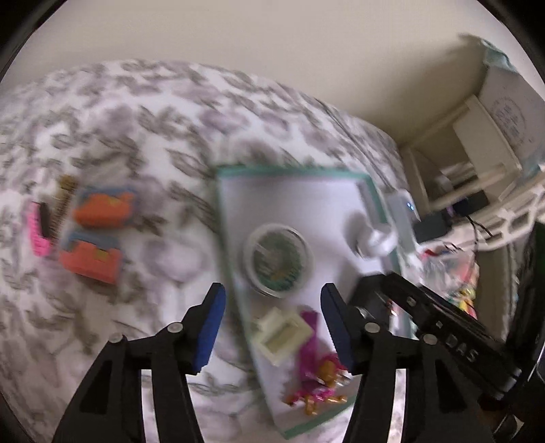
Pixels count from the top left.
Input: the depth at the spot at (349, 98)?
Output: 36.6cm
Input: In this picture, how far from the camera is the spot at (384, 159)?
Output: 37.9cm
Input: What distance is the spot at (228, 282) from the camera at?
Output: 19.9cm
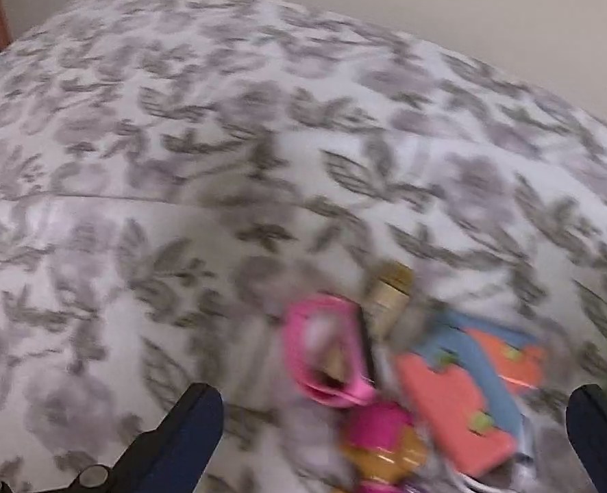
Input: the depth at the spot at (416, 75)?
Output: 37.6cm
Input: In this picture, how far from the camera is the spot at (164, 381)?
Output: 23.3cm
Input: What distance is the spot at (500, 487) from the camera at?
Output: 17.1cm
